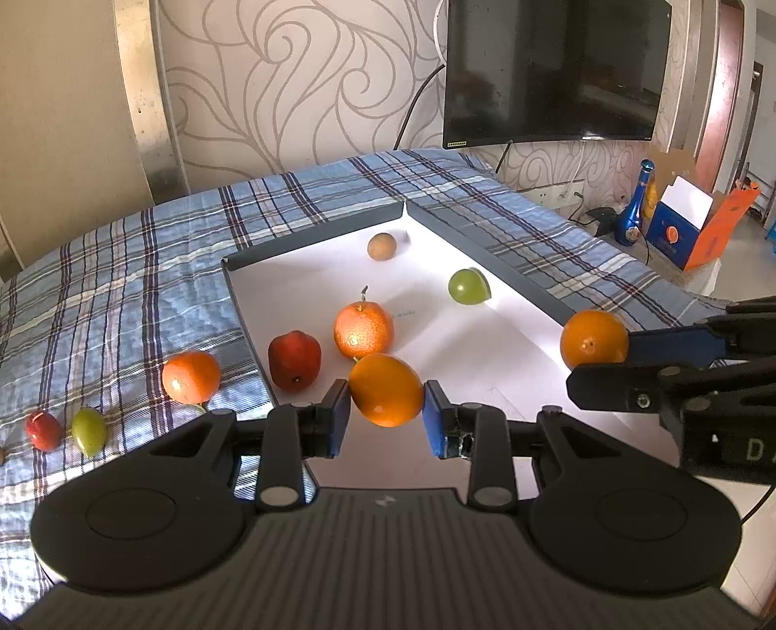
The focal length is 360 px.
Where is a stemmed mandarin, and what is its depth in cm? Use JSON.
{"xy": [364, 330], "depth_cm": 21.6}
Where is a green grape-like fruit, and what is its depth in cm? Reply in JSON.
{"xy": [468, 286], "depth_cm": 25.8}
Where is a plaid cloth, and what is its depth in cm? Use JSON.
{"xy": [146, 272], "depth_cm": 32.0}
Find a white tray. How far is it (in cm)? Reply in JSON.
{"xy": [311, 281], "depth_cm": 29.3}
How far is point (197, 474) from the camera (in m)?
0.062
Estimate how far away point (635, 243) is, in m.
1.040
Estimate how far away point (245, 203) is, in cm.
40.9
